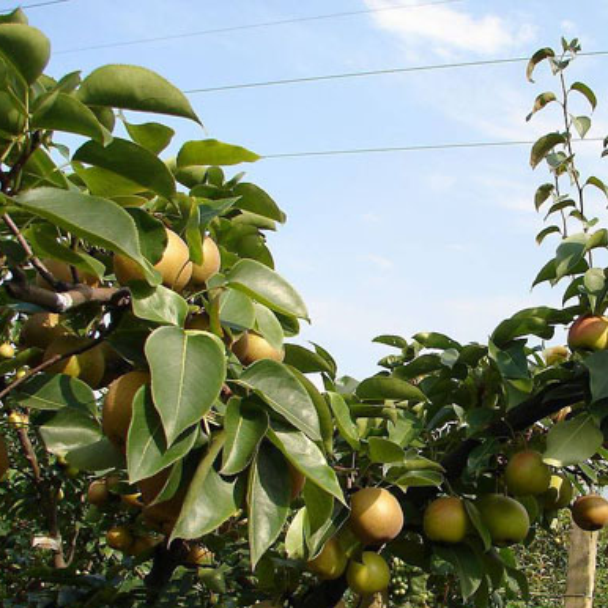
I'm curious how wide the ripe pear at (166, 265) is.
7.2 cm.
Give an estimate of the overall length of the large green leaf at (90, 221).
13.4 cm.
what's the real distance the large green leaf at (90, 221) to the ripe pear at (166, 265)
15.4 cm.
How far does the ripe pear at (166, 265) lie from the point of view of this shot?
121.0 cm.
